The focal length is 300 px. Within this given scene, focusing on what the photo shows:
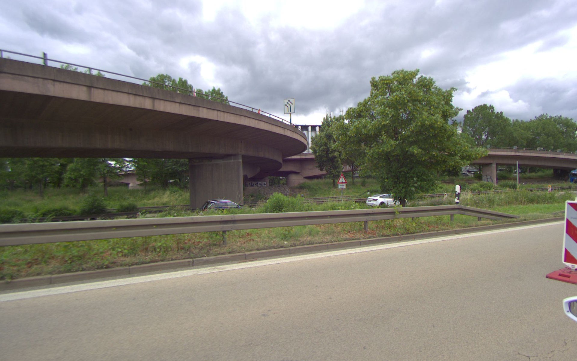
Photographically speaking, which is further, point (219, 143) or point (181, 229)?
point (219, 143)

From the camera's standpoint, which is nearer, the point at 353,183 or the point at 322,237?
the point at 322,237

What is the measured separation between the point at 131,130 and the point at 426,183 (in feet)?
59.4

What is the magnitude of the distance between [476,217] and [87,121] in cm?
2016

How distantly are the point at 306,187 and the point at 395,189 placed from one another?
3668 cm

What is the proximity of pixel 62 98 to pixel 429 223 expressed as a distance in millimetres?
16301

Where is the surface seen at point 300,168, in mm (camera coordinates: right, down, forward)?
(2337, -3532, 74623)

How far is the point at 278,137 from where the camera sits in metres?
32.8

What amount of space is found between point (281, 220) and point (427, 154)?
1207 cm

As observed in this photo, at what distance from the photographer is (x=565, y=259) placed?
16.9 feet

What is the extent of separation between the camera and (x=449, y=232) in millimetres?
8995

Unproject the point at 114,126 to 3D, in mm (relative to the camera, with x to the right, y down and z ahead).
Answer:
(-10885, -3343, 18294)

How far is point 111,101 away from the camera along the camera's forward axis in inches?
566

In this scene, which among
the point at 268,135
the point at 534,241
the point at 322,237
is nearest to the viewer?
the point at 322,237

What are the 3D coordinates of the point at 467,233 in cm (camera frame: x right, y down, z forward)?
(534, 147, 894)

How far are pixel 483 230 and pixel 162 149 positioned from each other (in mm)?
19893

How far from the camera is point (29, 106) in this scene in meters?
13.8

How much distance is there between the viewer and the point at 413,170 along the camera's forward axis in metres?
15.5

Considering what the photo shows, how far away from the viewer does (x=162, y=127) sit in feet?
68.1

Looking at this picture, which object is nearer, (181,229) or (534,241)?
(181,229)

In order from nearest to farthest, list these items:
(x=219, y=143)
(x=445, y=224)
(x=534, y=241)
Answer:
(x=534, y=241) → (x=445, y=224) → (x=219, y=143)

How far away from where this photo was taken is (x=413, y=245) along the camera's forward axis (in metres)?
7.17

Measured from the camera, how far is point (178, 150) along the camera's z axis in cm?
2278
